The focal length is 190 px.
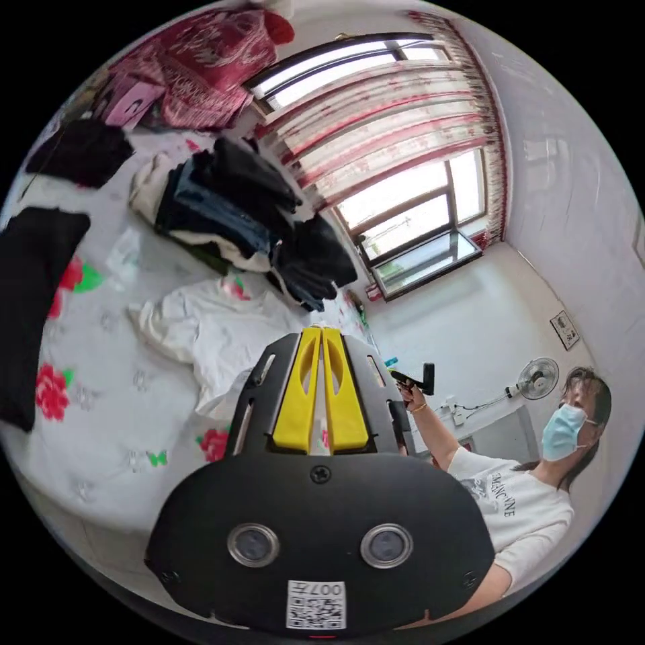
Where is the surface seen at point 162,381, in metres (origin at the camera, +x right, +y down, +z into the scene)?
(-0.279, 0.090, 0.246)

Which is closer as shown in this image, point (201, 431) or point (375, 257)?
point (201, 431)

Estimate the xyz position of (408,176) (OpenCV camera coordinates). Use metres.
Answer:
(0.854, -1.557, 1.455)

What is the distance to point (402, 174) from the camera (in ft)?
4.72

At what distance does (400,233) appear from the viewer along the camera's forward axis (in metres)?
2.08

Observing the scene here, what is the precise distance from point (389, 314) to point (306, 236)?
1860 mm

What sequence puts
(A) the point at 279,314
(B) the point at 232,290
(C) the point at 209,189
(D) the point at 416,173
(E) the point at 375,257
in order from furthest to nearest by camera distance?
(E) the point at 375,257 → (D) the point at 416,173 → (A) the point at 279,314 → (B) the point at 232,290 → (C) the point at 209,189

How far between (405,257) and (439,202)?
2.778 ft

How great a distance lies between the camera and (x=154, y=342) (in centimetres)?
25.9

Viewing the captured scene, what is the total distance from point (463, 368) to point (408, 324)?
0.81 meters

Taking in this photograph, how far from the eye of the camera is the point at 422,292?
2142mm

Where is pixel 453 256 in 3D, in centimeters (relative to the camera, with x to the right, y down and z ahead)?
(170.5, -95.4, 205.7)

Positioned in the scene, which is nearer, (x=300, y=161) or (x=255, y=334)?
(x=255, y=334)

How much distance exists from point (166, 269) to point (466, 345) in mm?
2338

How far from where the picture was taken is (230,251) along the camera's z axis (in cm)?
48.0

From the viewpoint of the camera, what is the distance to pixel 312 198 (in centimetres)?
139.7

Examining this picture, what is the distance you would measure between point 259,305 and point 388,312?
2.00 m

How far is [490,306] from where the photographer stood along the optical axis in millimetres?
1661

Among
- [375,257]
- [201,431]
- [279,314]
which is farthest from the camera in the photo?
[375,257]

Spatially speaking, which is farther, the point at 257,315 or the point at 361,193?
the point at 361,193

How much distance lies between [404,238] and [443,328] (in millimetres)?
1208

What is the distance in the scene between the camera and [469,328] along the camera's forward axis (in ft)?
5.65

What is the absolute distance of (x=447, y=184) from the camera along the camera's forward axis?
1505mm
